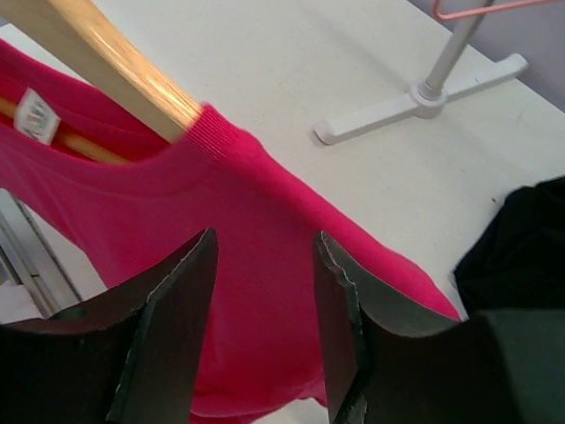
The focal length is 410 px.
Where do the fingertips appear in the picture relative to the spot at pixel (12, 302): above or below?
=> Above
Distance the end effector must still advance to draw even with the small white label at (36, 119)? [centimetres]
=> 7 centimetres
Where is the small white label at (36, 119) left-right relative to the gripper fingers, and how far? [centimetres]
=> Left by 11 centimetres
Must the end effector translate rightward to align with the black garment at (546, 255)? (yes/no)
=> Yes
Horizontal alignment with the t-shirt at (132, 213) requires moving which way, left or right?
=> Left
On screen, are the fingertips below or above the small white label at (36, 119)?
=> Below
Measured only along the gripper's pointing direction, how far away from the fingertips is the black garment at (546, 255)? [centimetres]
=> 14 centimetres
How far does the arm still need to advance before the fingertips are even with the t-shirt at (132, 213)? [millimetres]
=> 34 millimetres
